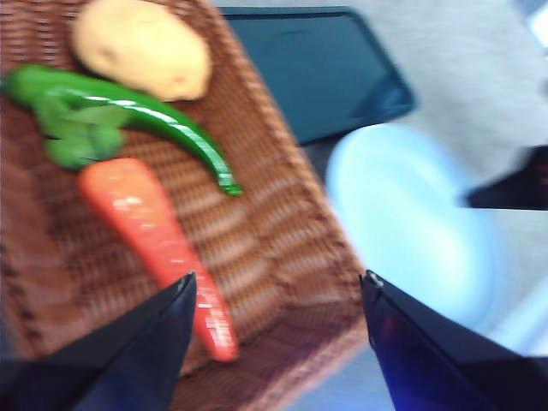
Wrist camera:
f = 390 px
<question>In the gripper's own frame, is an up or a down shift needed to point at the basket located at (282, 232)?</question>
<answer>down</answer>
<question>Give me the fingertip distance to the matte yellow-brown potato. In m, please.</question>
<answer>0.205</answer>
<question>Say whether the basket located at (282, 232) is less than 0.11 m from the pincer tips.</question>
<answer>no</answer>
